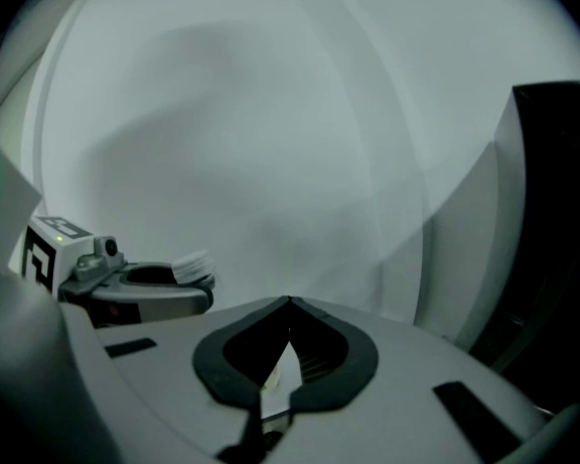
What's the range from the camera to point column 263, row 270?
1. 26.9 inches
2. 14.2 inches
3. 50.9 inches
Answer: 2.
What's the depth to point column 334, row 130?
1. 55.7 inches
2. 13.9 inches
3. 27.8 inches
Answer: 2.
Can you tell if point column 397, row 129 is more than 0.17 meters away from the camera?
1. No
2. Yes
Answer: 2.
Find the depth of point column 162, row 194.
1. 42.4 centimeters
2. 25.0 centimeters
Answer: 2.
